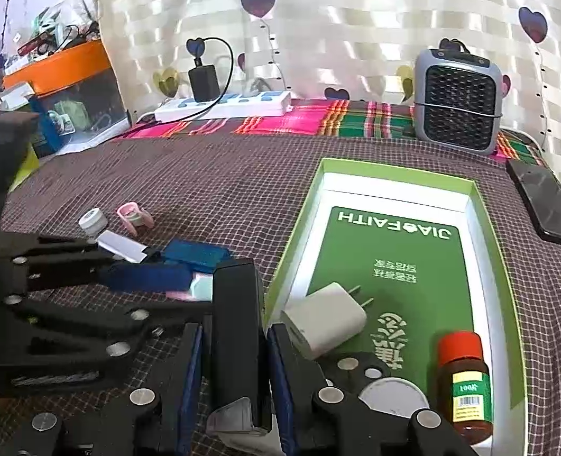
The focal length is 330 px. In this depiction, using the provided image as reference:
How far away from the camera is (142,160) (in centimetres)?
43.2

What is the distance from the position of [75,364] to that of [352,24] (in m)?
0.580

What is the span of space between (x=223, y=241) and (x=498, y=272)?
0.703 feet

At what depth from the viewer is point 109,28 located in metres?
0.511

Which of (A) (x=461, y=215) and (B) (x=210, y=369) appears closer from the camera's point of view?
(B) (x=210, y=369)

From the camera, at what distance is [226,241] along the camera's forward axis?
26.8 cm

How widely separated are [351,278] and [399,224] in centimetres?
7.8

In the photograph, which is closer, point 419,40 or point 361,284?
point 361,284

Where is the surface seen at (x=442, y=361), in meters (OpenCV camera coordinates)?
(0.087, 0.066, 0.144)

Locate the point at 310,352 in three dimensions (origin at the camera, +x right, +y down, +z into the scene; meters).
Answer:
(0.017, 0.066, 0.165)

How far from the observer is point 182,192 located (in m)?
0.344

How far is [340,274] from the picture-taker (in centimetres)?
22.6

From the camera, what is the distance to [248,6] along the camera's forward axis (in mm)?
476

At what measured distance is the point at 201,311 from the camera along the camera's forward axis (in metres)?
0.157

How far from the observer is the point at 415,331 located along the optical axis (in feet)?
0.600

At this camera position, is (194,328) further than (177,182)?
No

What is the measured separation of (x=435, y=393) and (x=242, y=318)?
124 mm
